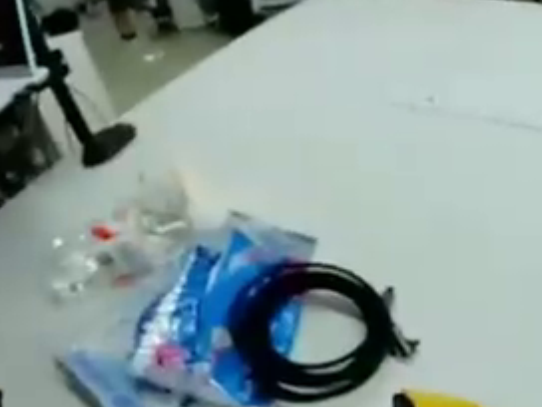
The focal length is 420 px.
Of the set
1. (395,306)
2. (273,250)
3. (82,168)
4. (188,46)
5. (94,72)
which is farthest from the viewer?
(188,46)

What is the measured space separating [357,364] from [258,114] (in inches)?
16.32

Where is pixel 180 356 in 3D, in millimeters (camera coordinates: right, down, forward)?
(-59, 106, 274)

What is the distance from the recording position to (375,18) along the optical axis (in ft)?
2.82

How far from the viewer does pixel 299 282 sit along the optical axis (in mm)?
313

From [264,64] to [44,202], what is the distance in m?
0.46

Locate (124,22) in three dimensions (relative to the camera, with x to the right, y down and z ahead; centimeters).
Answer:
(-146.0, -189.5, 393.0)

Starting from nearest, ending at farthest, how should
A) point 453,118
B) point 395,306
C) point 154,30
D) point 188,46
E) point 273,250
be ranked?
point 395,306
point 273,250
point 453,118
point 188,46
point 154,30

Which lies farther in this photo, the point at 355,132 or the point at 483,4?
the point at 483,4

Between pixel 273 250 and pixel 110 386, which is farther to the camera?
pixel 273 250

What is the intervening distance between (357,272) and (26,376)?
301mm

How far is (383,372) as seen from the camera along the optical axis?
26.6 centimetres

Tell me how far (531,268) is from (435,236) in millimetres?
92

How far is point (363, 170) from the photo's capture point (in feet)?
1.46

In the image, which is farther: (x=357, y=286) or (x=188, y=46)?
(x=188, y=46)

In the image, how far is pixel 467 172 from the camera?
1.329 feet

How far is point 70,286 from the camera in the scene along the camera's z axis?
39.1 cm

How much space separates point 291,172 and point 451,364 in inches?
10.89

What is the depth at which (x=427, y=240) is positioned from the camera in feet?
1.15

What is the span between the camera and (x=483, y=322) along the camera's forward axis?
0.27m

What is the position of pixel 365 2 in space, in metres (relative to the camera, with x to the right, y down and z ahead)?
(0.263, -0.506, 0.990)

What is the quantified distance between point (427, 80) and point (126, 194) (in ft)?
1.48

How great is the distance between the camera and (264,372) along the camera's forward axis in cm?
26.8
